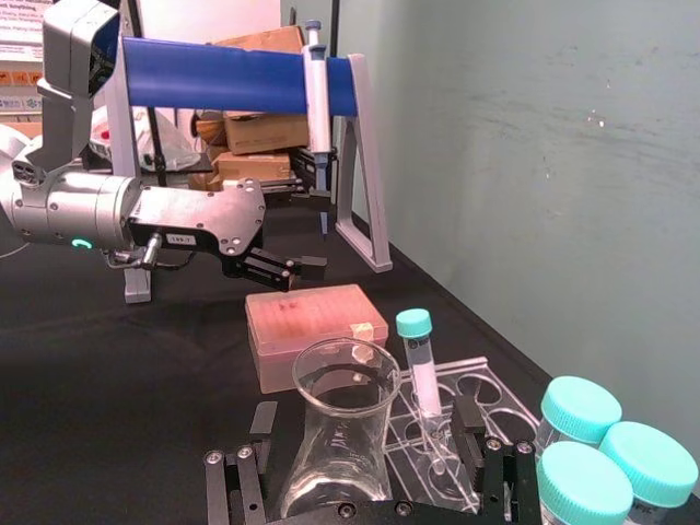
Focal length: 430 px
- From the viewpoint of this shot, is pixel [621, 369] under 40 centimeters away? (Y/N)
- N
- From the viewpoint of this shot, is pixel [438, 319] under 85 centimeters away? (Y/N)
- Y
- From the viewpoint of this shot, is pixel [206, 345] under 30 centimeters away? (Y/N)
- N
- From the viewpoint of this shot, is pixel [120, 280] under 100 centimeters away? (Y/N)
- Y
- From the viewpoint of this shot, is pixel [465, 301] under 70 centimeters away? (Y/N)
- N
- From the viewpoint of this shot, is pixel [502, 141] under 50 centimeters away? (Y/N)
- N
